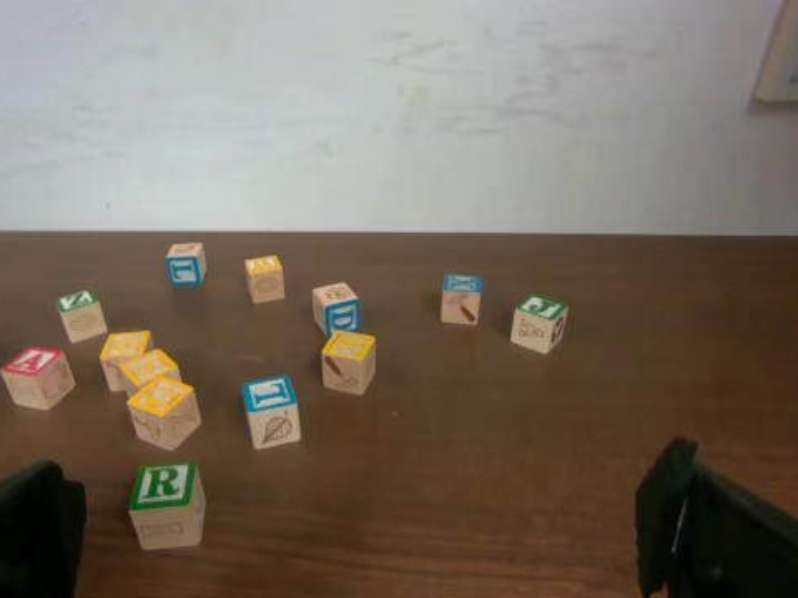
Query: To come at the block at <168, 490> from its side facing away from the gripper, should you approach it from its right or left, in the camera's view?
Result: left
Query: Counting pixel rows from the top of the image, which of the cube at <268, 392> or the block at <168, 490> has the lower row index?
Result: the cube
